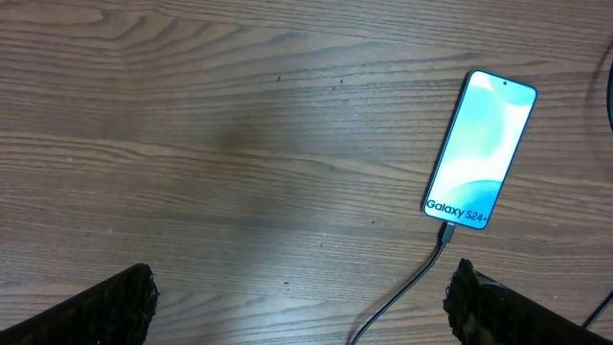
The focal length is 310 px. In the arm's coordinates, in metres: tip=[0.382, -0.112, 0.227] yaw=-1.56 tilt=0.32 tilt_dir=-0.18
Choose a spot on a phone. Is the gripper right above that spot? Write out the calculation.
Phone: at (494, 108)
Going straight down, the gripper lands at: (292, 173)
Offset right in the image ≈ 0.205 m
Offset up in the image ≈ 0.068 m
Image right, in the arm's axes = (cos(yaw), sin(yaw)) = (cos(-1.56), sin(-1.56)) = (0.011, -1.000)
Image up, in the arm's axes = (-sin(yaw), cos(yaw)) = (1.000, 0.011)
Move = offset right · image right + offset up · image up = 0.205 · (0.011, -1.000) + 0.068 · (1.000, 0.011) = (0.070, -0.204) m
Goal = tip + move = (0.382, -0.112) + (0.070, -0.204) = (0.452, -0.316) m
Distance to move = √(0.070² + (-0.204)²) = 0.216 m
Lined up (within 0.02 m)? 0.216 ≥ 0.02, so no
